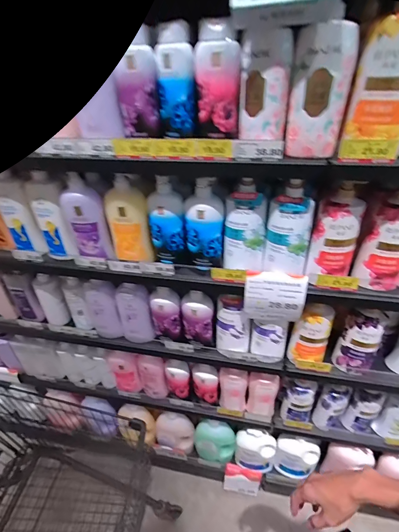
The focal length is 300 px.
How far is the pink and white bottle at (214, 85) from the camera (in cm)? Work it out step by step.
Endpoints: (217, 18), (217, 138)
Physical span: about 21.5 cm
Span in pixels = 138 - 18 = 120 px
Distance = focal length * physical span / span in pixels = 300 * 21.5 / 120 = 53.8 cm
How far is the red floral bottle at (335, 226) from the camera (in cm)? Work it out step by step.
Endpoints: (349, 180), (325, 275)
Physical span: about 21.3 cm
Span in pixels = sqrt((349 - 325)^2 + (275 - 180)^2) = 98 px
Distance = focal length * physical span / span in pixels = 300 * 21.3 / 98 = 65.2 cm
